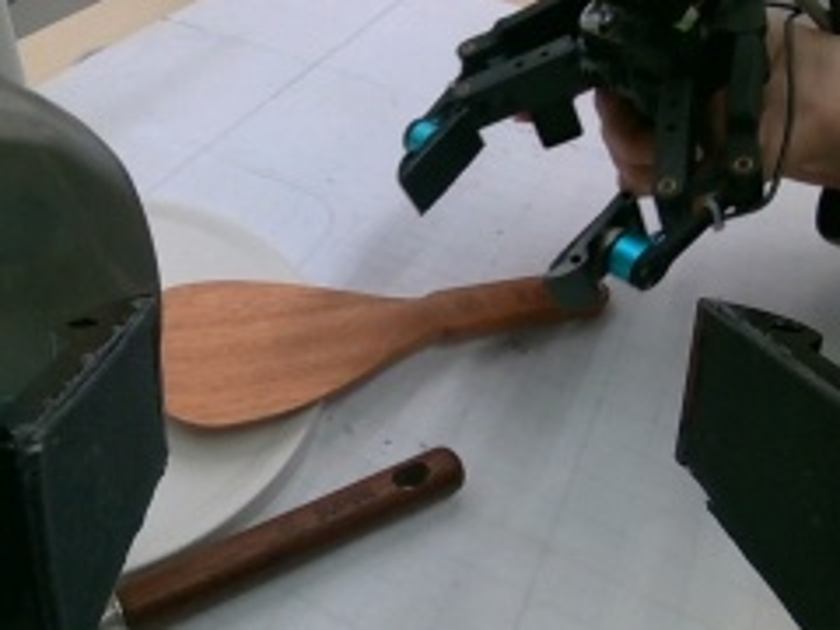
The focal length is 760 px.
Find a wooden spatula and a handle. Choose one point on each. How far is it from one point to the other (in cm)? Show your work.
Wooden spatula: at (274, 344), depth ≈ 30.6 cm
Handle: at (211, 572), depth ≈ 24.0 cm
Offset across the image ≈ 7.0 cm
Depth offset = 30.6 − 24.0 = 6.6 cm
Distance = √(offset across the image² + depth offset²) = √(7.0² + 6.6²) = 9.6 cm
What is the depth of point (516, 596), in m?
0.258
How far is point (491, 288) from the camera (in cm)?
34.9
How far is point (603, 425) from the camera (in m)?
0.315
